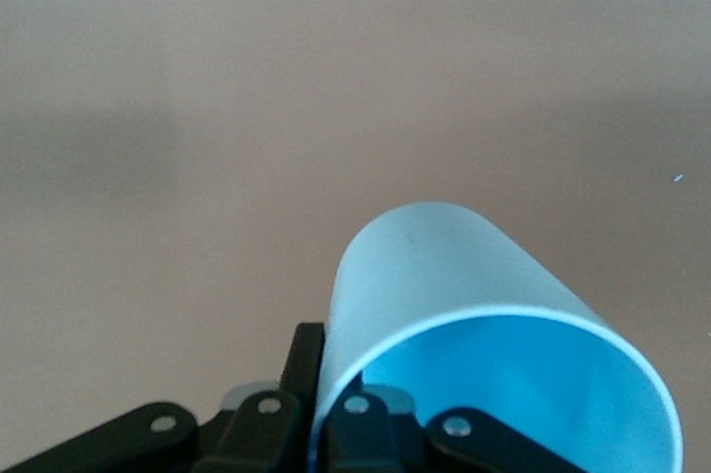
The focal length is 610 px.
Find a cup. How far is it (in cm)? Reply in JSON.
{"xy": [446, 316], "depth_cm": 11.4}
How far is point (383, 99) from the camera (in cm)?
44.4
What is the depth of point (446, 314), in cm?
11.5
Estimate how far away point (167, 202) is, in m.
0.46
